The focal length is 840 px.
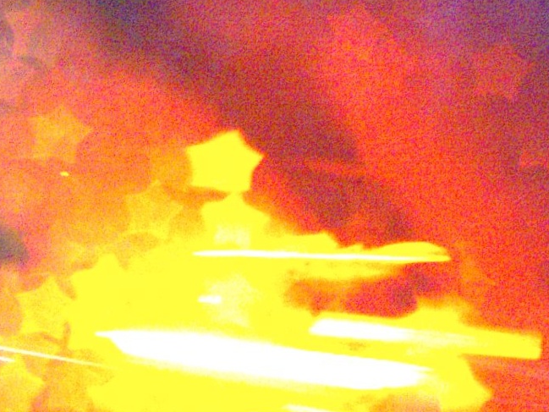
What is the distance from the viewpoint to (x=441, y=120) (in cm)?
2363

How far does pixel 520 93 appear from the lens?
22.8 m

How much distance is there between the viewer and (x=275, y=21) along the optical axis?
2.23 metres

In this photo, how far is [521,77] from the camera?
75.0ft

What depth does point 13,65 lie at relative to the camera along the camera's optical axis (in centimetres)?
3993

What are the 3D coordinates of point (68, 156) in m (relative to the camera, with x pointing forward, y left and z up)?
(39.86, 9.66, 2.28)

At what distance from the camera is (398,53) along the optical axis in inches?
1054

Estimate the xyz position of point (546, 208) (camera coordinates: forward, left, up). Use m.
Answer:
(23.64, -7.69, -0.07)

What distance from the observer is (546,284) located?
25094 millimetres

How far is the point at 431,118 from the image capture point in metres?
23.8

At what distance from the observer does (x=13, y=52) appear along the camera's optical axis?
3880 cm

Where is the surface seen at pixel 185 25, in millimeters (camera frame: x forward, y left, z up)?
(2318, 242, 479)
